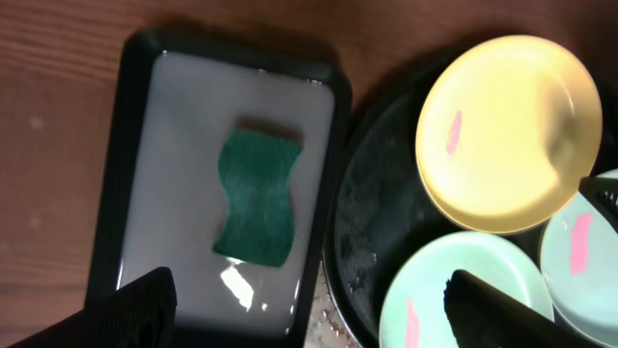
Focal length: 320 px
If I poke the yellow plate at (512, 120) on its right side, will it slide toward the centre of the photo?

yes

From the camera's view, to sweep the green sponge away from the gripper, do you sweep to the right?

no

